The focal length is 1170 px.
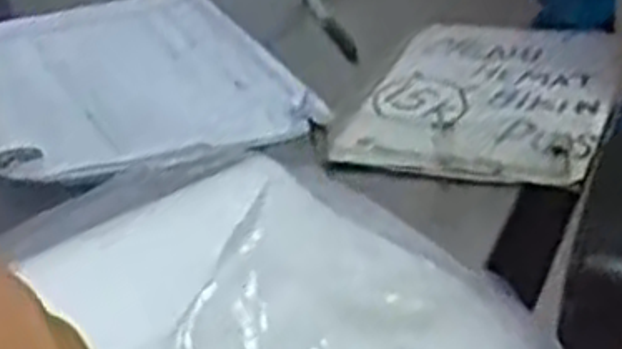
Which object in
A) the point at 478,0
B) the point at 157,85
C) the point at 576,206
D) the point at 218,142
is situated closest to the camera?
the point at 576,206

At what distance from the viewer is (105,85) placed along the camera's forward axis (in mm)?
784

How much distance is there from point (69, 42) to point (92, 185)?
24.1cm

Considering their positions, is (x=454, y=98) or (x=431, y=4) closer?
(x=454, y=98)

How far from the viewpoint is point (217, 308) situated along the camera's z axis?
1.382 feet

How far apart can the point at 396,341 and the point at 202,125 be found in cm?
25.0

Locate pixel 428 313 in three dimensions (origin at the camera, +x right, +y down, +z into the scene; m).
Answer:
(0.050, 0.059, 0.499)

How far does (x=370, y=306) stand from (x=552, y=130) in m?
0.202

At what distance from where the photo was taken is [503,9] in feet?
2.812

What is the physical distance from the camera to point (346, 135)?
717mm

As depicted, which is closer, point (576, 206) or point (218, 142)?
point (576, 206)

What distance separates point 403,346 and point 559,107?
24.5cm

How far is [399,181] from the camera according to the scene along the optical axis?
0.680 m

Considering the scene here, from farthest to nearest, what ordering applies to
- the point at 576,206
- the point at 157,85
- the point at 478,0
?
1. the point at 478,0
2. the point at 157,85
3. the point at 576,206

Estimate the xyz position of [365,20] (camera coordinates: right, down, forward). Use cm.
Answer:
(4.6, -13.3, 101.3)

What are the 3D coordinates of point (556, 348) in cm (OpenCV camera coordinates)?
(10.0, 7.1, 48.0)

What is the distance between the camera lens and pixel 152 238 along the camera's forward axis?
0.657 meters

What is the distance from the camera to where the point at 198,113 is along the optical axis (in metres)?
0.729

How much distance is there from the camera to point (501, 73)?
2.433ft

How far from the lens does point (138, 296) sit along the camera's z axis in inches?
25.75

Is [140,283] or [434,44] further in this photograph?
[434,44]

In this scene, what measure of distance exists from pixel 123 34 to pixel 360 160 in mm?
260

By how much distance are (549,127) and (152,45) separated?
1.022 feet
